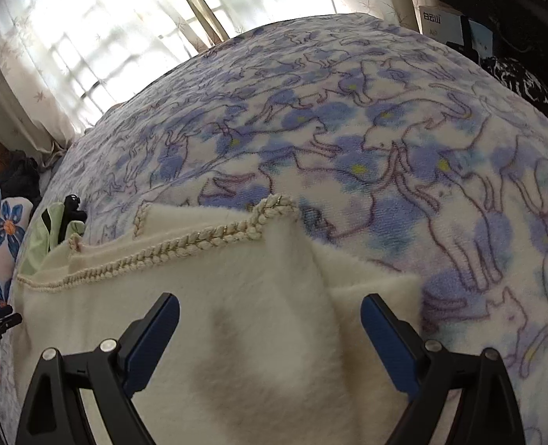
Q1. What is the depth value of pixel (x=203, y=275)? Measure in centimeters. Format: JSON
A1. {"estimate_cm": 16.0}

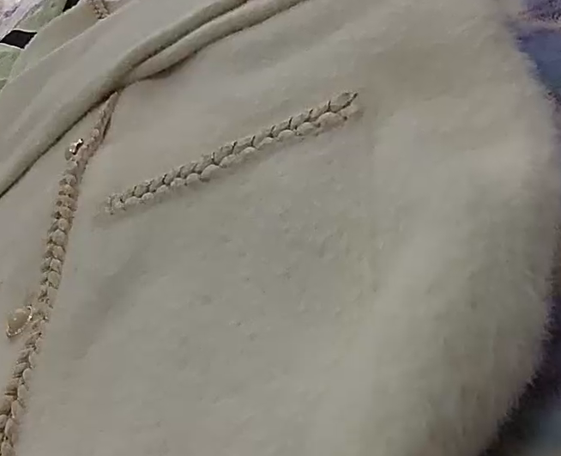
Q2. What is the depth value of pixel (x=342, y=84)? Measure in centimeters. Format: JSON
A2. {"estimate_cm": 21.7}

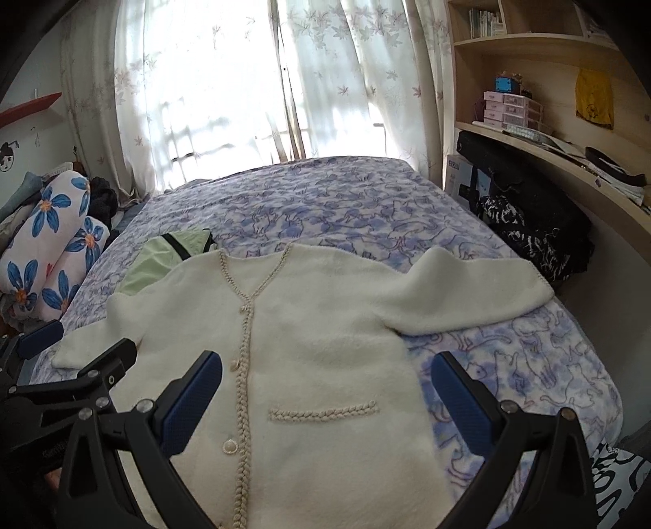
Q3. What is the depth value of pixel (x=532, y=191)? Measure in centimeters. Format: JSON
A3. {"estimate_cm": 65.7}

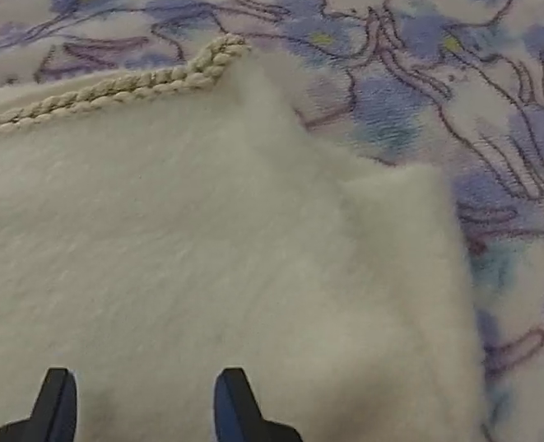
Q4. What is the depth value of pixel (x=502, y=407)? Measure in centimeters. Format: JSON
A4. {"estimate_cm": 17.3}

